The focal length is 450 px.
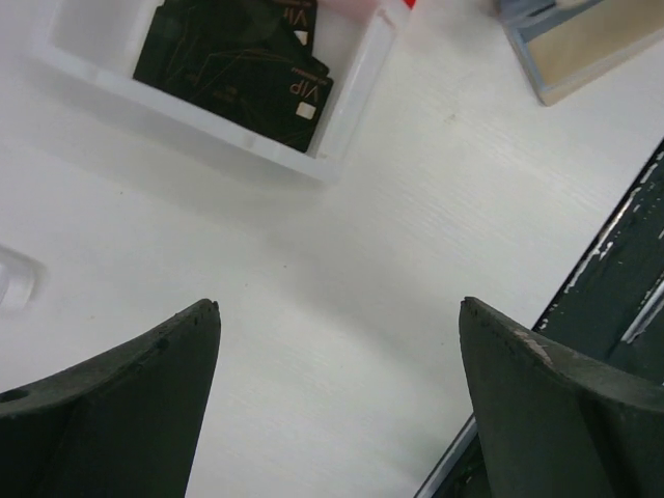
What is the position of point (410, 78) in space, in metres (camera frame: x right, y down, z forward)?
(0.055, -0.121, 0.315)

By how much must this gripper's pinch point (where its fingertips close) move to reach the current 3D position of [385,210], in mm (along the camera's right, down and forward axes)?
(37, -48, 180)

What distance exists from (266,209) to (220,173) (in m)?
0.041

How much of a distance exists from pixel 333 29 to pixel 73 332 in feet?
0.945

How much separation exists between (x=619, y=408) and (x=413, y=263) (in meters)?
0.274

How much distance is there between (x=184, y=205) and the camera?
32.5cm

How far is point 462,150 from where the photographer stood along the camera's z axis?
32.3 centimetres

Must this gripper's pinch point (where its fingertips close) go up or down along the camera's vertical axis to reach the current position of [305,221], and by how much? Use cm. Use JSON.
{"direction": "up", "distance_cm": 3.9}

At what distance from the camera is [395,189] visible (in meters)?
0.327

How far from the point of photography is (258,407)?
35.0 cm

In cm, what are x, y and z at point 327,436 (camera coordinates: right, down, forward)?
(-0.4, 14.9, 35.5)

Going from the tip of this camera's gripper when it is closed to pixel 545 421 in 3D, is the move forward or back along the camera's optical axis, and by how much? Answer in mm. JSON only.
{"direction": "back", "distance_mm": 65}

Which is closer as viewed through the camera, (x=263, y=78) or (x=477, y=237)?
(x=263, y=78)

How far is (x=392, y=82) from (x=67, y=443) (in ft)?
0.982

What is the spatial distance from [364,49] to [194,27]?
11.7cm

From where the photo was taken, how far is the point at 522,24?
0.310m

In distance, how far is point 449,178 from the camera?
0.326 metres

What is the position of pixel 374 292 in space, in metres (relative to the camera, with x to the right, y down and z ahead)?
(0.032, 0.032, 0.338)

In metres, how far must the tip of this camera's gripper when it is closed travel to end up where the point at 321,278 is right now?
0.187

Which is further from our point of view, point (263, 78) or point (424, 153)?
point (424, 153)

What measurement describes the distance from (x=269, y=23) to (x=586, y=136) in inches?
9.45

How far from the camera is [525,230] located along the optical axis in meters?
0.333

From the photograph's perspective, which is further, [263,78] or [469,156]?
[469,156]

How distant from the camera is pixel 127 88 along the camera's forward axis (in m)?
0.243

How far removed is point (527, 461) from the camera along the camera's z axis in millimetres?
93
